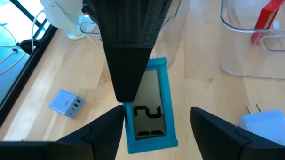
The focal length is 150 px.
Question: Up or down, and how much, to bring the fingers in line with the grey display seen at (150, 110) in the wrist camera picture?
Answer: Should be 4mm up.

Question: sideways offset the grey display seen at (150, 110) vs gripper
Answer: Best guess: 4mm left.

